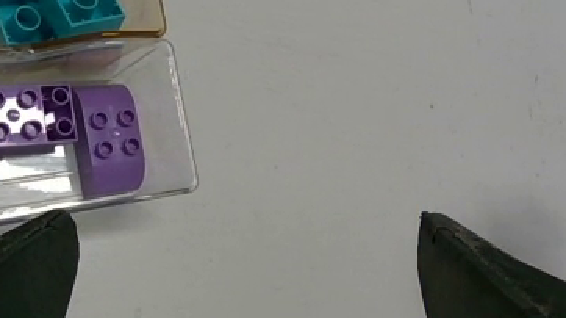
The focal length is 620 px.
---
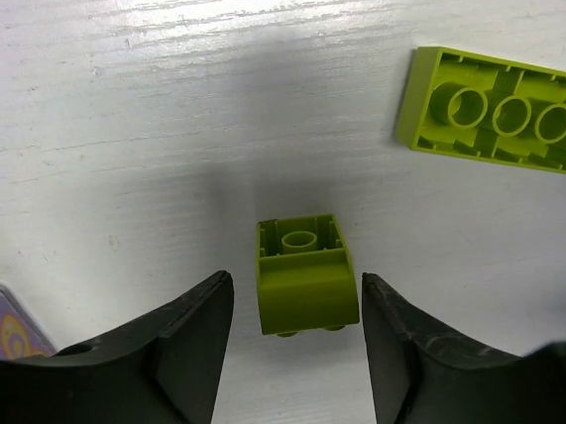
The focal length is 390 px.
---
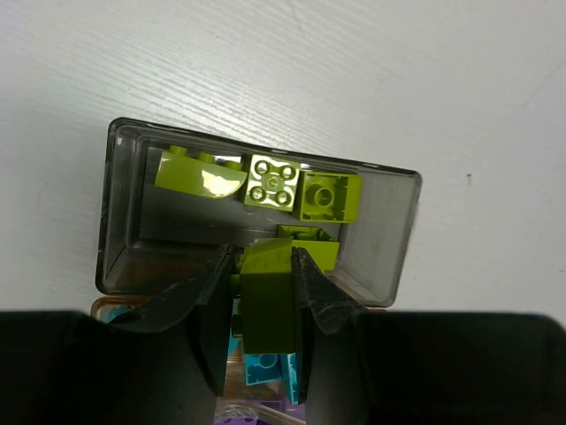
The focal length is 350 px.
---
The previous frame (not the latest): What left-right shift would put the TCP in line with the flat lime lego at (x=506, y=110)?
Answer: 0.072 m right, more or less.
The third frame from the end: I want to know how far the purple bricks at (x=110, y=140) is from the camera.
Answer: Roughly 0.335 m.
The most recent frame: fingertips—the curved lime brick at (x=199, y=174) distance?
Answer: Around 0.066 m to the curved lime brick at (x=199, y=174).
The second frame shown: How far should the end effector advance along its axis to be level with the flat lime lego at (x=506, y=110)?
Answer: 0.036 m ahead.
